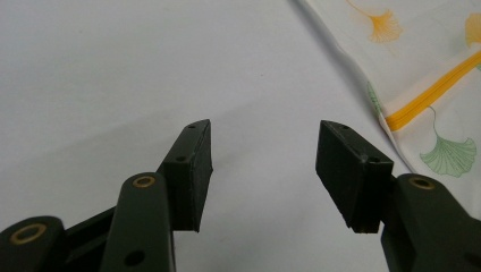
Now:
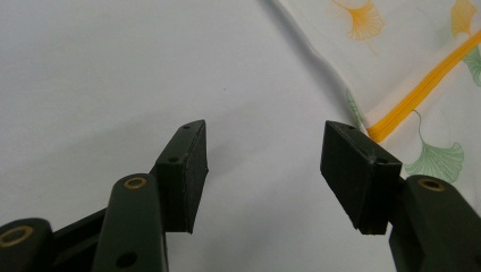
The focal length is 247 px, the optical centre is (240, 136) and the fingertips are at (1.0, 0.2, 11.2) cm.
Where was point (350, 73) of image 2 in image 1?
[371, 69]
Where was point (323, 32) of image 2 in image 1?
[347, 34]
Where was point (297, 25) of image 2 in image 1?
[324, 26]
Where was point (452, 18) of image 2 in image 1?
[466, 29]
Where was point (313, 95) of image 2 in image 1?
[337, 86]
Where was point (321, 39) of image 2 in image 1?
[345, 39]
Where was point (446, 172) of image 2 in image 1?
[459, 163]
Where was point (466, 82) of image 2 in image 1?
[479, 86]
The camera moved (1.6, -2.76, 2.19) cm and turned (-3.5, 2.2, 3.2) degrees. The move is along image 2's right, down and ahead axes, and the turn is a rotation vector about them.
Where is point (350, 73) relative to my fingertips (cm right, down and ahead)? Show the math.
Same point in image 1: (371, 69)
Lens distortion: small
With the camera's turn undone = (371, 69) rotated by (3.5, -2.2, -3.2) degrees = (357, 47)
Shift in y = 47 − 73 = -26 px
Pixels from centre = 47 − 136 = -89 px
Depth = (focal length × move down − pixels from centre × move ahead) ÷ shift = (247 × (-2.76) − (-89) × 2.19) ÷ (-26) = (-681.72 − (-194.91)) ÷ (-26) = -486.81 ÷ (-26) = 18.7 cm
Right of the camera = (x − centre x) × depth ÷ focal length = (350 − 240) × 18.7 ÷ 247 = 8.3 cm
Down from the camera = (y − centre y) × depth ÷ focal length = (73 − 136) × 18.7 ÷ 247 = -4.8 cm
Offset = (right, down, depth) − fingertips = (8.3, -4.8, 18.7) − (1.0, 0.2, 11.2) = (7.3, -5.0, 7.5) cm
Between the fingers? no
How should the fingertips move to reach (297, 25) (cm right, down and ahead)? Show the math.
Same point in image 1: (324, 26)
Lens distortion: small
With the camera's turn undone = (324, 26) rotated by (3.5, -2.2, -3.2) degrees = (309, 4)
Shift in y = 4 − 25 = -21 px
Pixels from centre = 4 − 136 = -132 px
Depth = (focal length × move down − pixels from centre × move ahead) ÷ shift = (247 × (-2.76) − (-132) × 2.19) ÷ (-21) = (-681.72 − (-289.08)) ÷ (-21) = -392.64 ÷ (-21) = 18.7 cm
Right of the camera = (x − centre x) × depth ÷ focal length = (297 − 240) × 18.7 ÷ 247 = 4.3 cm
Down from the camera = (y − centre y) × depth ÷ focal length = (25 − 136) × 18.7 ÷ 247 = -8.4 cm
Offset = (right, down, depth) − fingertips = (4.3, -8.4, 18.7) − (1.0, 0.2, 11.2) = (3.3, -8.6, 7.5) cm
Between the fingers? no
